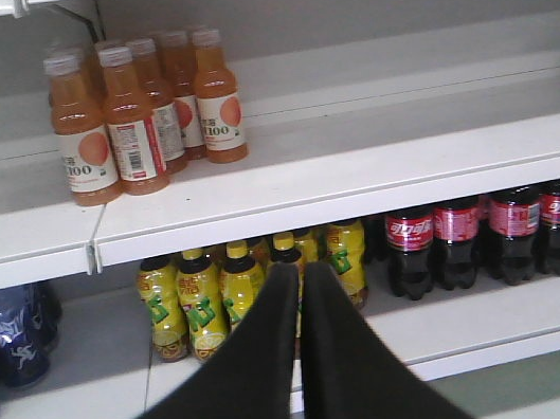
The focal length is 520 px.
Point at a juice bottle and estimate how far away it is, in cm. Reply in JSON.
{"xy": [215, 82], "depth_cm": 76.7}
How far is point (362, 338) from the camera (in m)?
0.085
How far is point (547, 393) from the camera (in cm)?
101.0
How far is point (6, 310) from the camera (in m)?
0.790
